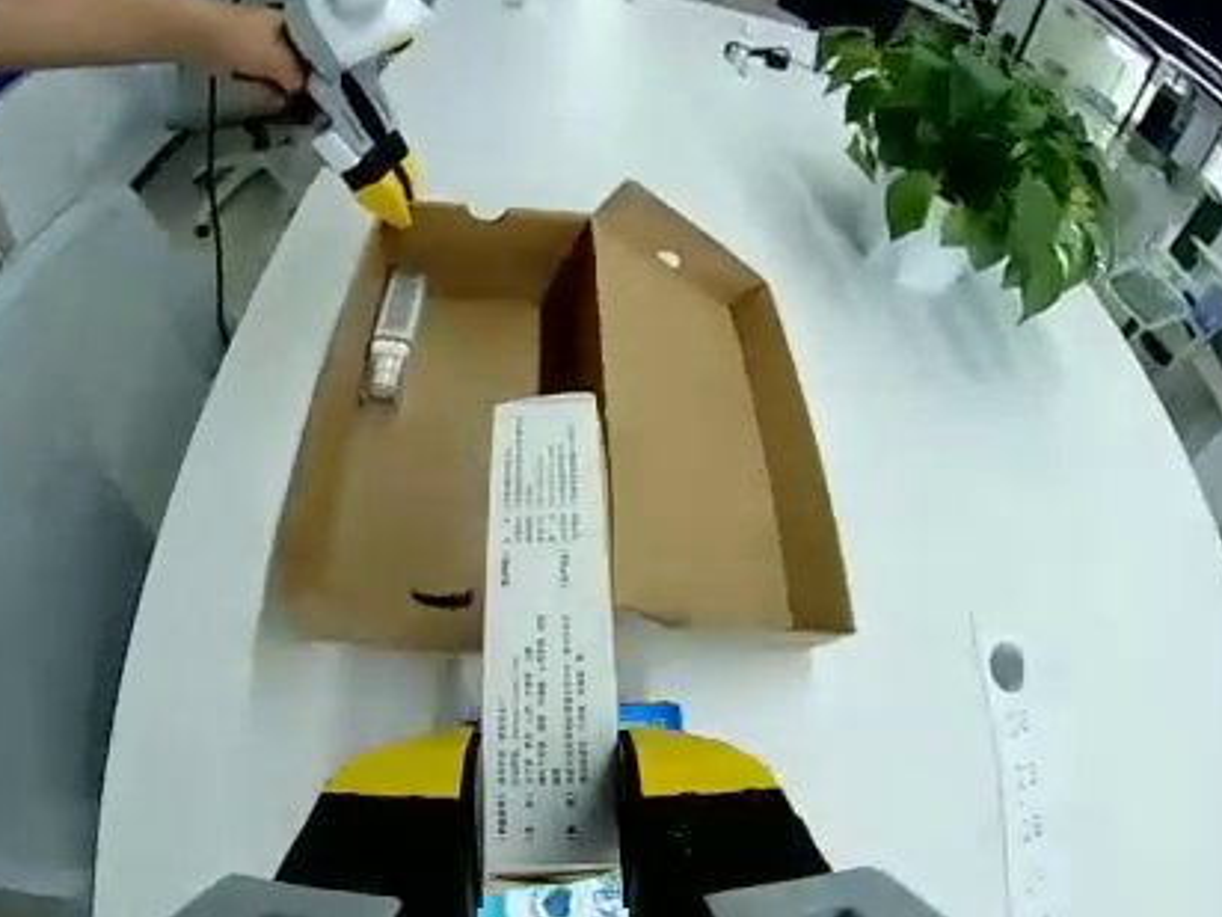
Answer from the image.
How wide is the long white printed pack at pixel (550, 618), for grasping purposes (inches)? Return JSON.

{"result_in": 1.0}

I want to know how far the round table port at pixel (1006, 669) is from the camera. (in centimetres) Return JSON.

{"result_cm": 35.6}

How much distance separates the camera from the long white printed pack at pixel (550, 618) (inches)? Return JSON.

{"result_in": 5.0}

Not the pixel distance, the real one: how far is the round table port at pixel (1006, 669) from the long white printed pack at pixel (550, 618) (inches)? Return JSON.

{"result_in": 16.8}

